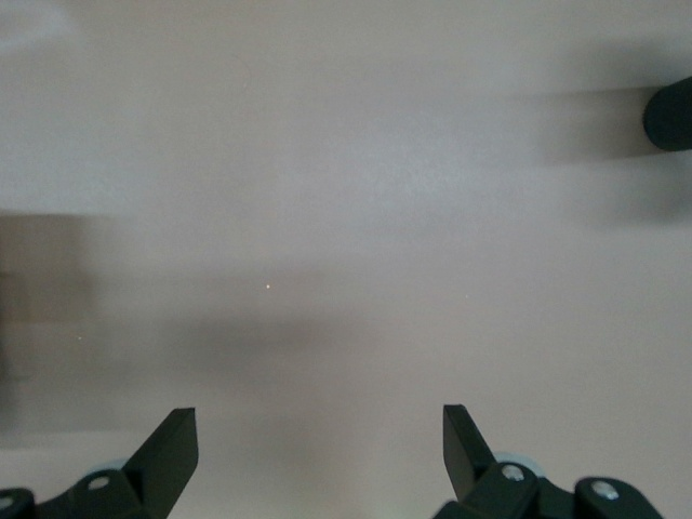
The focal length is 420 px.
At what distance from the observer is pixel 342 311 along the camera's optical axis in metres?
0.649

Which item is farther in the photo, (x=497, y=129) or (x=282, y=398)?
(x=282, y=398)

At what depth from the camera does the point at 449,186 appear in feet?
2.039

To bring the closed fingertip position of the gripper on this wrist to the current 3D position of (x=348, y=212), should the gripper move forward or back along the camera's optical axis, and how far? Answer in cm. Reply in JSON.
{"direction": "forward", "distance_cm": 46.6}

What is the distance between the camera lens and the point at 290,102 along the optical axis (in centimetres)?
60.9

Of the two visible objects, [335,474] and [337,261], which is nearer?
[337,261]

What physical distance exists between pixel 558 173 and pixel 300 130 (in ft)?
1.270

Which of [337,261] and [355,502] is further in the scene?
[355,502]

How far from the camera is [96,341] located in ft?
2.174

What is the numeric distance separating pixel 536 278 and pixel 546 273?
0.017 metres

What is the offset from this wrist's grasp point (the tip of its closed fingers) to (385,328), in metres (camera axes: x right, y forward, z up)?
(0.068, 0.487, -0.044)

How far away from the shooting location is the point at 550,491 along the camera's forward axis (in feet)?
0.359

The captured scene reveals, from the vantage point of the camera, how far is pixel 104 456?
0.689 m

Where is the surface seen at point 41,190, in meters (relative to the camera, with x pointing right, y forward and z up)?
(-0.469, 0.632, 0.107)

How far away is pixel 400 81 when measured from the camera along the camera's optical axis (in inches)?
23.75

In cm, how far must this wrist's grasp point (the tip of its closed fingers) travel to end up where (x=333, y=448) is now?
57.0

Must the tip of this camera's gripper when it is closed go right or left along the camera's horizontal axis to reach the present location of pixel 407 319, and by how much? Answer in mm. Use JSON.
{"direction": "right", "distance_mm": 101}

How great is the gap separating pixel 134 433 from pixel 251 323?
0.898 feet

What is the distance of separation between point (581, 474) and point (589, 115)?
566 mm

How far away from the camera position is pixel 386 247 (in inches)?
25.00

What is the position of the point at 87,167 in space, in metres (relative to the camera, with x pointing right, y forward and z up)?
(-0.395, 0.626, 0.142)

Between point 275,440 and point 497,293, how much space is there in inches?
16.79

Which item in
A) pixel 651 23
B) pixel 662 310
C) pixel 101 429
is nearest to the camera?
pixel 651 23

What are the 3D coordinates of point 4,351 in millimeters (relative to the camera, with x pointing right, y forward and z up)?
(-554, 668, -146)

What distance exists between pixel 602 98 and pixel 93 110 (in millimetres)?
748

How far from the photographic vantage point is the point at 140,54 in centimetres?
60.4

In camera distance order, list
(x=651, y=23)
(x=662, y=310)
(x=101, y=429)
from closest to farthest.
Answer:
(x=651, y=23)
(x=662, y=310)
(x=101, y=429)
